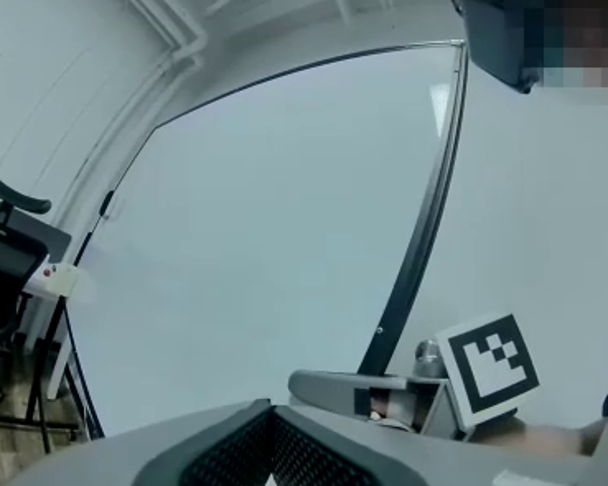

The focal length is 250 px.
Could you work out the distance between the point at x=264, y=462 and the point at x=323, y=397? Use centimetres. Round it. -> roughly 11 centimeters
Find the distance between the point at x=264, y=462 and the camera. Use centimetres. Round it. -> roughly 8 centimeters
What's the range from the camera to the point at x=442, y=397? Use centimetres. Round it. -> roughly 13 centimeters
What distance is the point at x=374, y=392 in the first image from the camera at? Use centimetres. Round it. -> roughly 16 centimeters
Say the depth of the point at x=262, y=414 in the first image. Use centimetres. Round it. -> roughly 9 centimeters
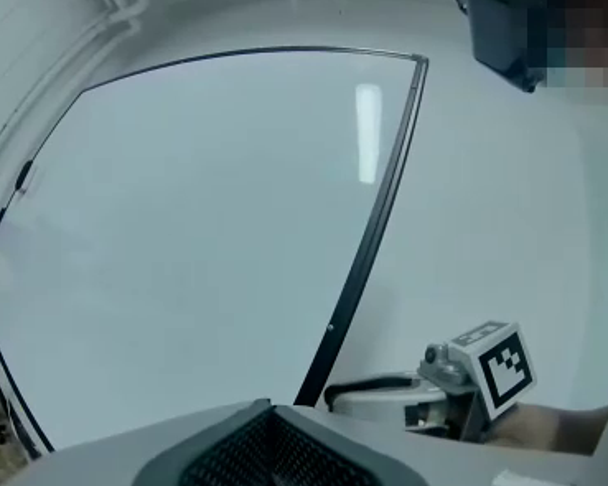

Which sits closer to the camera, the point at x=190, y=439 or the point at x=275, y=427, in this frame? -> the point at x=190, y=439
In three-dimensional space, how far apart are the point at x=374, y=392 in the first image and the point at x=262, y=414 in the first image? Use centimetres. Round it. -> roughly 11 centimeters
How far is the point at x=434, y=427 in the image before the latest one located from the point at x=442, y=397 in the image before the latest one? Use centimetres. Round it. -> roughly 2 centimeters
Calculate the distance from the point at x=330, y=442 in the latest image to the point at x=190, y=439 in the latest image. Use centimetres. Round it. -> roughly 5 centimeters
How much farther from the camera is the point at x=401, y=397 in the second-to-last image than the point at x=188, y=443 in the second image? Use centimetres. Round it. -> 10 centimeters
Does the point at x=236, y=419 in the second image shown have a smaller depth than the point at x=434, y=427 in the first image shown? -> yes
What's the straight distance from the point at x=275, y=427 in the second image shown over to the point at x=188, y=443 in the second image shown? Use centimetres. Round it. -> roughly 4 centimeters
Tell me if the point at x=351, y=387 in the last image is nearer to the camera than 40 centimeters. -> yes
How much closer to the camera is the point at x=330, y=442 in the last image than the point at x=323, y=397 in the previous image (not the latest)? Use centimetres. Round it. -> 12 centimeters
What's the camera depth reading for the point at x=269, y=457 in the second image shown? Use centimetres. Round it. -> roughly 8 centimeters
